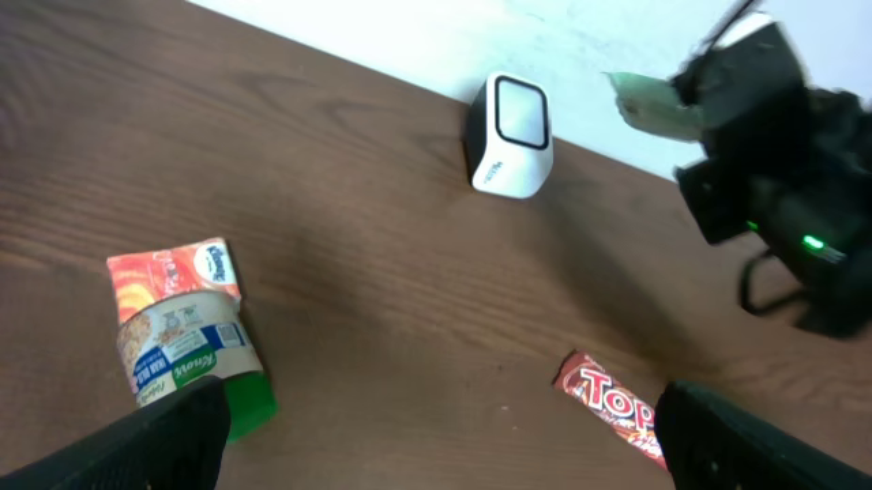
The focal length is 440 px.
If the green lid were perfectly sharp in this shot, would any blur on the red snack pack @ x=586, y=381 come from it being behind the focus or in front of the focus? Answer: behind the focus
If this image were projected onto a see-through screen, is the green lid on the left or right for viewers on the projector's side? Answer: left
If the left and right halves of the photo were swapped, would the green lid end up in the right half? Answer: yes
Which direction, right or left, would a camera pan that heads away from the red snack pack? Answer: left
If depth is the z coordinate along the optical axis, pointing away from the lens, is the depth of the green lid higher than that of the red snack pack? Answer: no
If a left-to-right scan line sweeps across the photo, does it pass the gripper after or before the red snack pack? Answer: before
